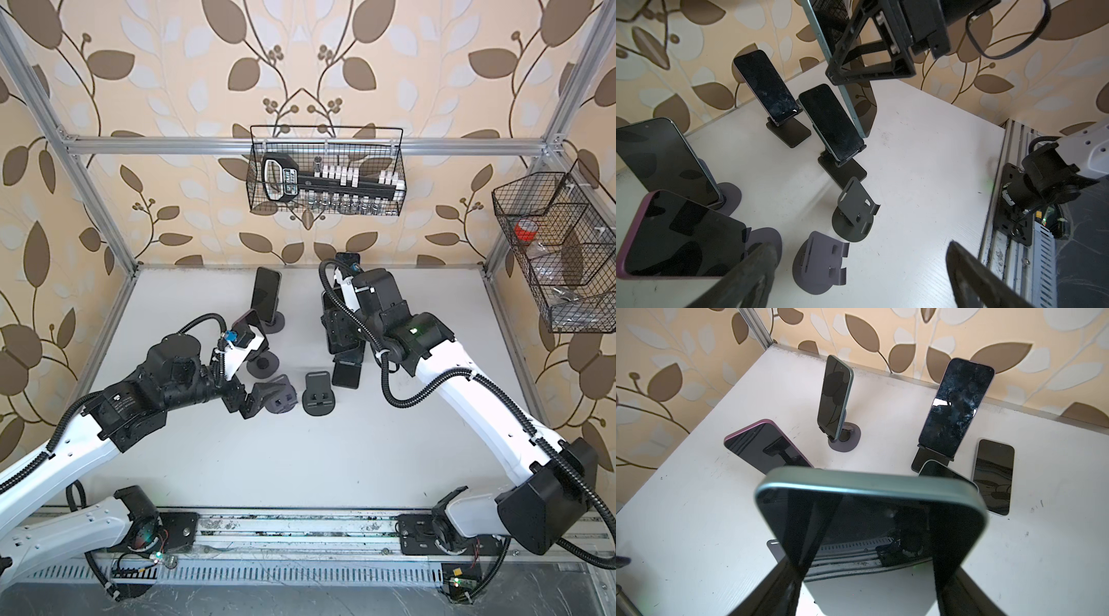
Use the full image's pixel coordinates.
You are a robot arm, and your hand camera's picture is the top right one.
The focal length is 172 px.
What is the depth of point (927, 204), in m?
0.39
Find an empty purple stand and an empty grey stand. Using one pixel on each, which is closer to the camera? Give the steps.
Empty purple stand: at (821, 261), depth ≈ 25.1 cm
Empty grey stand: at (856, 214), depth ≈ 29.6 cm
Depths: 25.1 < 29.6
Answer: empty purple stand
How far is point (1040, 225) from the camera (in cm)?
38.5
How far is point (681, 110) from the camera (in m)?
0.44
